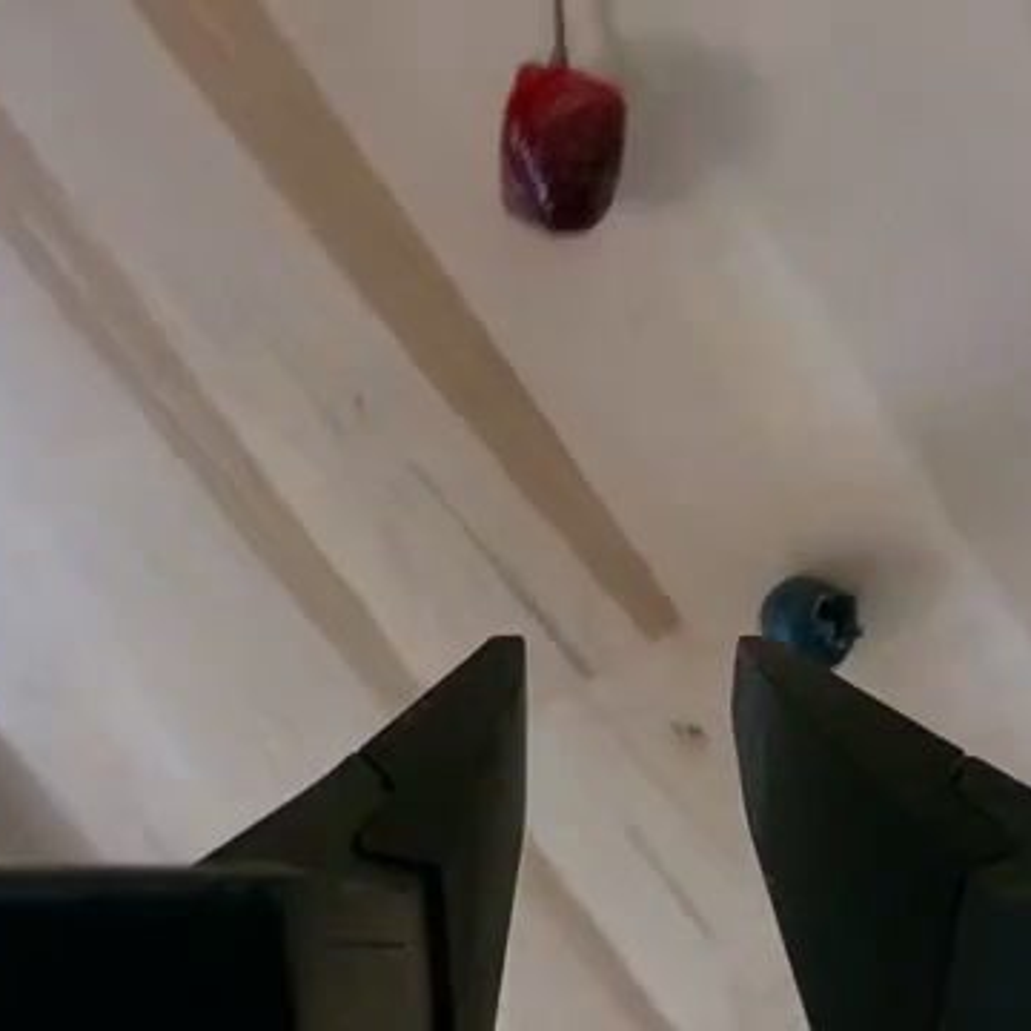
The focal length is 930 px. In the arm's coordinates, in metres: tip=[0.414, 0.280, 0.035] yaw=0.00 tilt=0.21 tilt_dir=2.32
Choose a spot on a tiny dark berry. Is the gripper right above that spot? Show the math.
Tiny dark berry: pixel (806, 614)
Spot straight below the gripper: (664, 591)
Gap right in the image ≈ 0.022 m
Gap up in the image ≈ -0.001 m
Image right, in the arm's axes = (cos(yaw), sin(yaw)) = (cos(0.00), sin(0.00)) = (1.000, 0.000)
Image up, in the arm's axes = (-sin(yaw), cos(yaw)) = (0.000, 1.000)
Move = gap right × image right + gap up × image up = 0.022 × (1.000, 0.000) + (-0.001) × (0.000, 1.000) = (0.022, -0.001) m
New position = tip + move = (0.414, 0.280) + (0.022, -0.001) = (0.436, 0.279) m
Distance to move = √(0.022² + (-0.001)²) = 0.022 m
Lined up (within 0.02 m)? 0.022 ≥ 0.02, so no
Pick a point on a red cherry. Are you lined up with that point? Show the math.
Red cherry: pixel (562, 144)
Spot straight below the gripper: (664, 591)
Gap right in the image ≈ -0.014 m
Gap up in the image ≈ 0.066 m
Image right, in the arm's axes = (cos(yaw), sin(yaw)) = (cos(0.00), sin(0.00)) = (1.000, 0.000)
Image up, in the arm's axes = (-sin(yaw), cos(yaw)) = (0.000, 1.000)
Move = gap right × image right + gap up × image up = -0.014 × (1.000, 0.000) + 0.066 × (0.000, 1.000) = (-0.014, 0.066) m
New position = tip + move = (0.414, 0.280) + (-0.014, 0.066) = (0.400, 0.346) m
Distance to move = √((-0.014)² + 0.066²) = 0.067 m
Lined up (within 0.02 m)? 0.067 ≥ 0.02, so no
